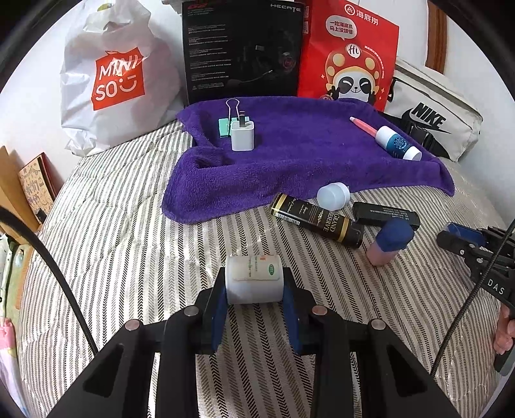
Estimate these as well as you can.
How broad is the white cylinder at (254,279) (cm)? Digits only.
3.0
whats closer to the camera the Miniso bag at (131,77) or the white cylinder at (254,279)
white cylinder
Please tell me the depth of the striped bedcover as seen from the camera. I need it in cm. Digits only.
13.0
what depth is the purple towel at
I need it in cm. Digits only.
23.1
